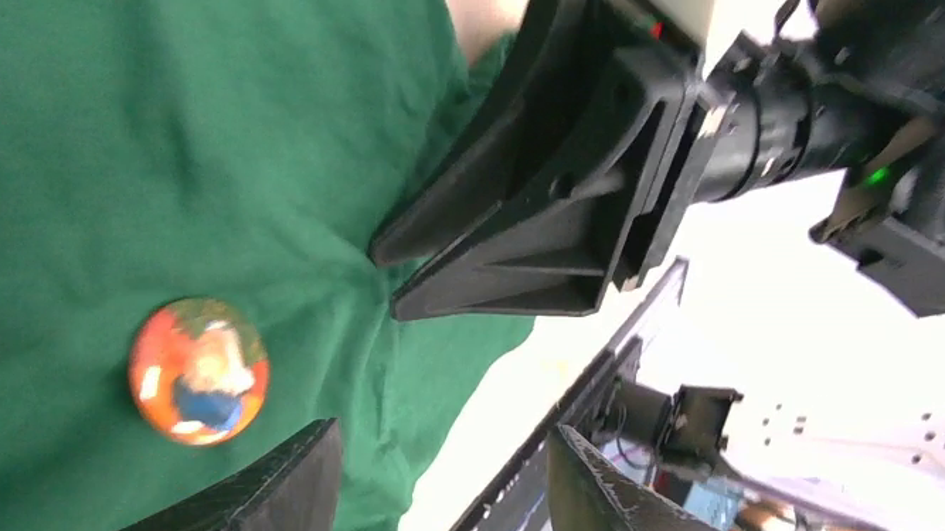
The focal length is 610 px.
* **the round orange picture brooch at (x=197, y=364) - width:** 4 centimeters.
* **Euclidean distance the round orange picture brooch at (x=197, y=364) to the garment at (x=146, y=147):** 6 centimeters.
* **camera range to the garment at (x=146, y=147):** 15 centimeters.
